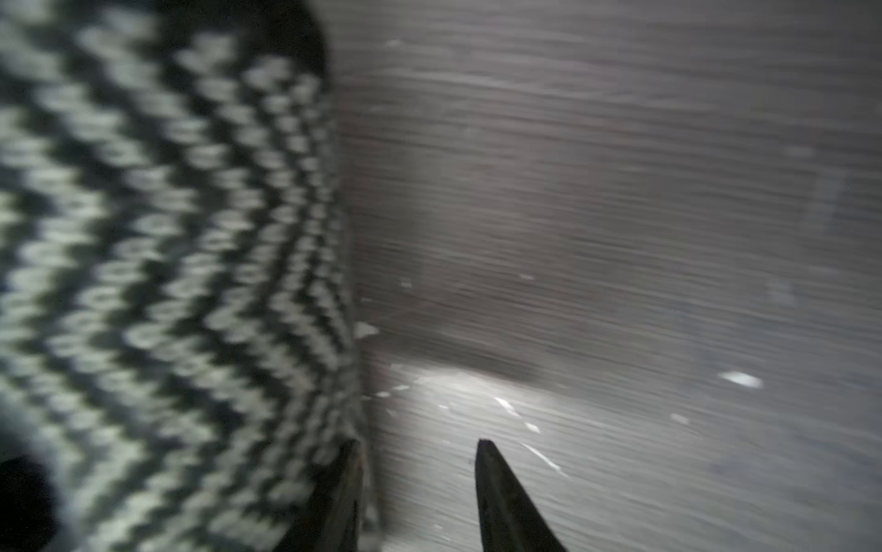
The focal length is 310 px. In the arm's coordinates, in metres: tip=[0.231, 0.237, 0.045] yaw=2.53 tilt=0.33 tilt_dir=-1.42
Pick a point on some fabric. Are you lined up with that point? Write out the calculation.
Fabric: pixel (206, 263)
Where the gripper would land: (451, 390)
Error right in the picture ~ -0.039 m
Error up in the picture ~ 0.059 m
Picture right, in the arm's axes = (cos(yaw), sin(yaw)) = (cos(2.53), sin(2.53)) = (-0.819, 0.574)
Picture up, in the arm's axes = (-sin(yaw), cos(yaw)) = (-0.574, -0.819)
Move = error right * picture right + error up * picture up = -0.039 * (-0.819, 0.574) + 0.059 * (-0.574, -0.819) = (-0.002, -0.071) m
New position = tip + move = (0.231, 0.237) + (-0.002, -0.071) = (0.229, 0.166) m
Distance to move = sqrt((-0.002)**2 + (-0.071)**2) = 0.071 m
Lined up (within 0.02 m)? 0.071 >= 0.02, so no
